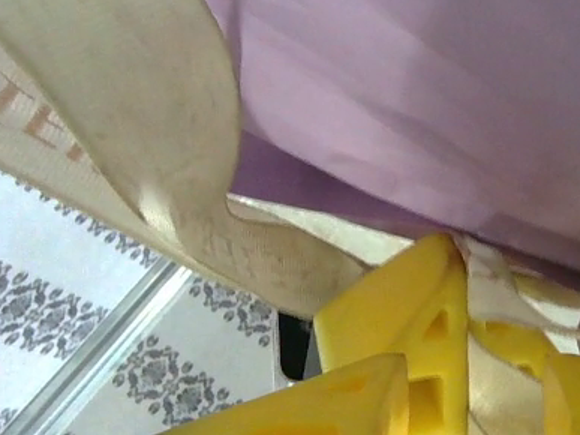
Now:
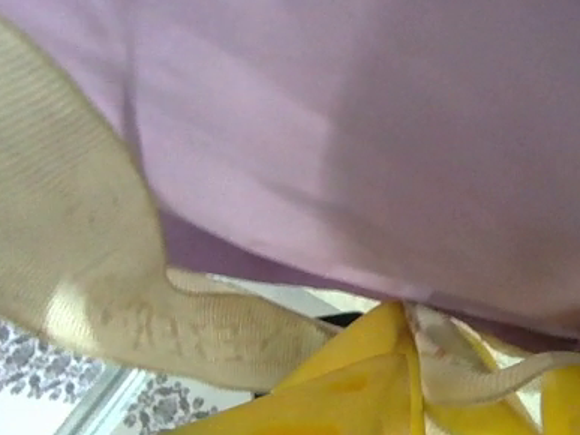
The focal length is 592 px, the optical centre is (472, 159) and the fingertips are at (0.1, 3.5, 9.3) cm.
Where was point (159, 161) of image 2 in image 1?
[255, 72]
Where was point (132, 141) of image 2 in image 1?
[234, 52]
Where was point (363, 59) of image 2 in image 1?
out of view
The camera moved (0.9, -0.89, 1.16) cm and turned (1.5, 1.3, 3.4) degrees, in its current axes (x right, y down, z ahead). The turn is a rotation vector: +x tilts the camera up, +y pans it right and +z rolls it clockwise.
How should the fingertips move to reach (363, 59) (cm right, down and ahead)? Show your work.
In image 1: out of view, so can't triangulate
Depth: about 7.8 cm
Right of the camera = (x - centre x) * depth / focal length = (363 - 472) * 7.8 / 592 = -1.4 cm
Down from the camera = (y - centre y) * depth / focal length = (59 - 159) * 7.8 / 592 = -1.3 cm
Offset = (right, down, depth) - fingertips = (-1.4, -1.3, 7.8) - (0.1, 3.5, 9.3) = (-1.5, -4.8, -1.5) cm
Between the fingers? no
